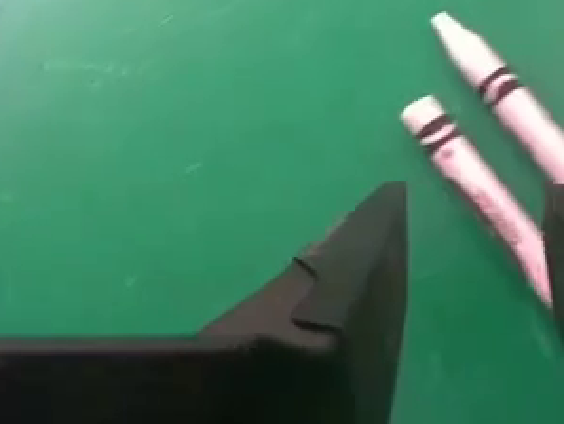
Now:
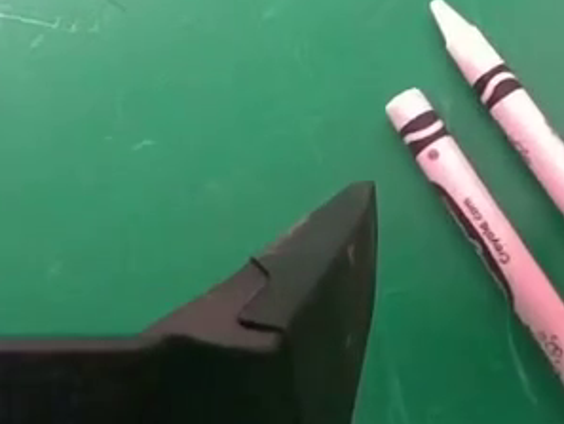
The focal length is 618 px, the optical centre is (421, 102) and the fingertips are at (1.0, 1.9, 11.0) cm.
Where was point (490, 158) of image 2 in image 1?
[499, 153]
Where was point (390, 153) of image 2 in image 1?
[408, 155]
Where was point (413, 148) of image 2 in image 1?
[429, 149]
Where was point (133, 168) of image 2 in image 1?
[187, 188]
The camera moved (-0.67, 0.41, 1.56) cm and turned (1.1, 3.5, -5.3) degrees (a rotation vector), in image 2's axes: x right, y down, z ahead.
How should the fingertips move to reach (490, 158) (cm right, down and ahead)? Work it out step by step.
Match in image 1: (499, 153)
Lens distortion: small
With the camera's turn undone = (499, 153) rotated by (-1.1, -3.5, 5.3) degrees = (455, 170)
Disparity in x = 455 - 490 = -35 px
Pixels from centre = 455 - 421 = 34 px
Depth = (focal length * move right - pixels from centre * move ahead) / disparity = (618 * (-0.67) - 34 * 1.56) / (-35) = (-414.06 - 53.04) / (-35) = -467.1 / (-35) = 13.3 cm
Right of the camera = (x - centre x) * depth / focal length = (490 - 421) * 13.3 / 618 = 1.5 cm
Down from the camera = (y - centre y) * depth / focal length = (158 - 102) * 13.3 / 618 = 1.2 cm
From the fingertips = (right, down, depth) - fingertips = (1.5, 1.2, 13.3) - (1.0, 1.9, 11.0) = (0.5, -0.7, 2.3) cm
Would closing now pinch that exact spot? no
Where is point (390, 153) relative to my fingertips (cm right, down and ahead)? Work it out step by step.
Match in image 1: (408, 155)
Lens distortion: small
With the camera's turn undone = (408, 155) rotated by (-1.1, -3.5, 5.3) degrees = (365, 164)
Disparity in x = 365 - 390 = -25 px
Pixels from centre = 365 - 421 = -56 px
Depth = (focal length * move right - pixels from centre * move ahead) / disparity = (618 * (-0.67) - (-56) * 1.56) / (-25) = (-414.06 - (-87.36)) / (-25) = -326.7 / (-25) = 13.1 cm
Right of the camera = (x - centre x) * depth / focal length = (390 - 421) * 13.1 / 618 = -0.7 cm
Down from the camera = (y - centre y) * depth / focal length = (153 - 102) * 13.1 / 618 = 1.1 cm
From the fingertips = (right, down, depth) - fingertips = (-0.7, 1.1, 13.1) - (1.0, 1.9, 11.0) = (-1.7, -0.8, 2.1) cm
Would closing now pinch that exact spot? no
